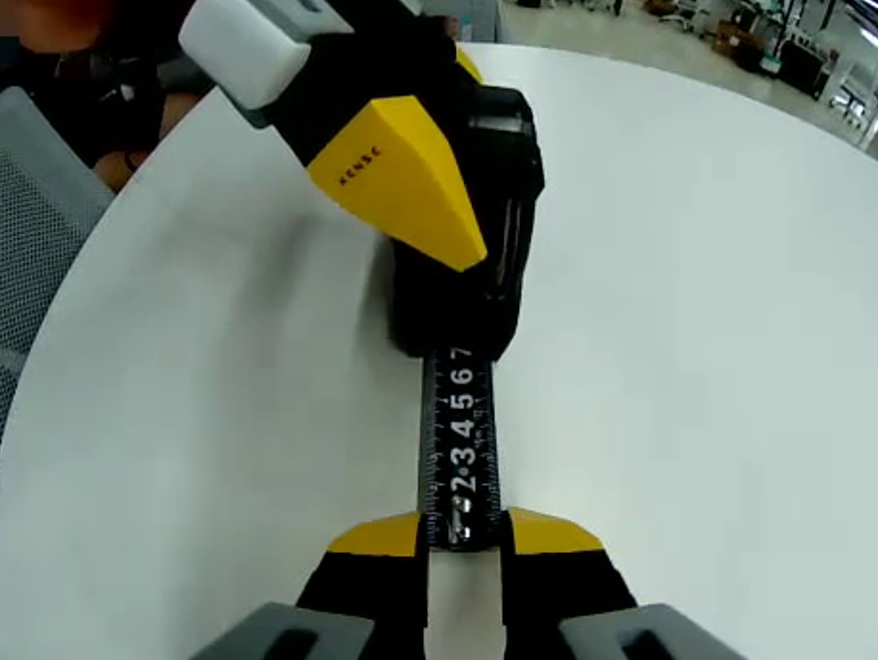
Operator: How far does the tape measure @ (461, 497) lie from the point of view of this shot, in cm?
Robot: ~12 cm
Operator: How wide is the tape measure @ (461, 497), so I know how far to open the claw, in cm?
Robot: ~2 cm
